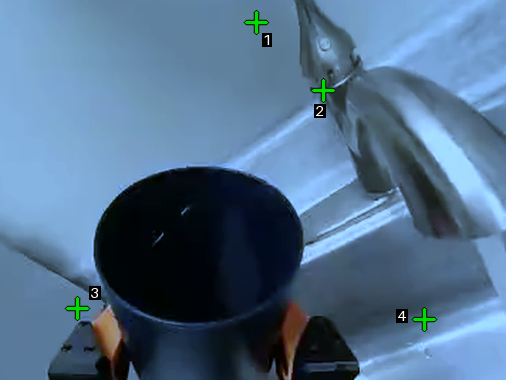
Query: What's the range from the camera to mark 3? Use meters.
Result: 0.493 metres.
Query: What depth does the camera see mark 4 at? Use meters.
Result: 0.476 metres.
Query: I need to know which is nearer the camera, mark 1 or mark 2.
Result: Mark 2.
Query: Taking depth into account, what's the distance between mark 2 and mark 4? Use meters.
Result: 0.340 metres.
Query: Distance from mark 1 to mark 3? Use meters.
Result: 0.473 metres.
